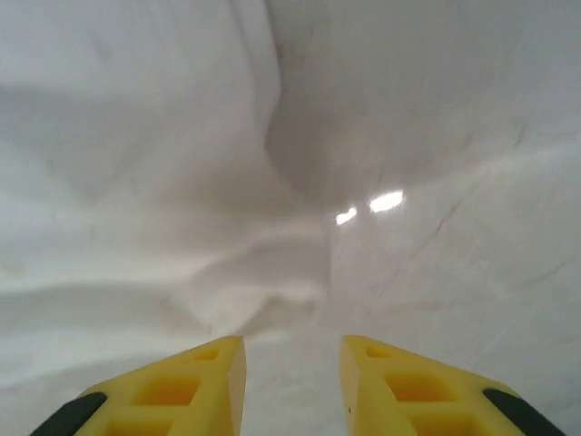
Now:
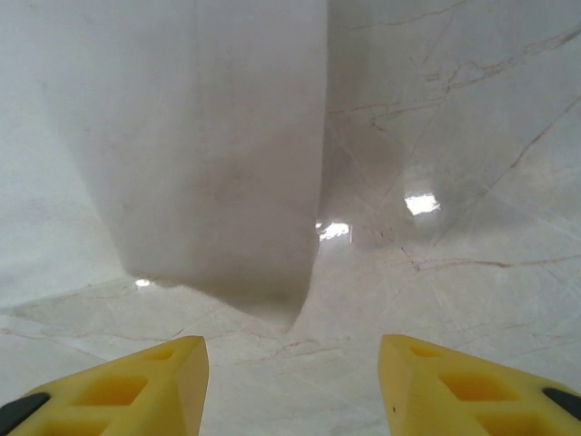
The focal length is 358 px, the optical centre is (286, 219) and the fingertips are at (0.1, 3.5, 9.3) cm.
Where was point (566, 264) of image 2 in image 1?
[480, 304]
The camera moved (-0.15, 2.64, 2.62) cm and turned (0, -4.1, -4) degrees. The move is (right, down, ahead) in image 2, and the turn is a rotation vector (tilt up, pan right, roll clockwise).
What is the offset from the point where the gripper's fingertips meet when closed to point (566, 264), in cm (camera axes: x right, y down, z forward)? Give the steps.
Same point in image 1: (480, 304)
Lens distortion: small
Corrected for the turn = (480, 304) rotated by (0, 4.1, 4) degrees = (508, 322)
Disparity in x = 508 - 566 = -58 px
Pixels from centre = 508 - 286 = 222 px
Depth = (focal length * move right - pixels from centre * move ahead) / disparity = (358 * (-0.15) - 222 * 2.62) / (-58) = (-53.7 - 581.64) / (-58) = -635.34 / (-58) = 11.0 cm
Right of the camera = (x - centre x) * depth / focal length = (566 - 286) * 11.0 / 358 = 8.6 cm
Down from the camera = (y - centre y) * depth / focal length = (264 - 219) * 11.0 / 358 = 1.4 cm
From the fingertips = (right, down, depth) - fingertips = (8.6, 1.4, 11.0) - (0.1, 3.5, 9.3) = (8.5, -2.1, 1.7) cm
Between the fingers? no
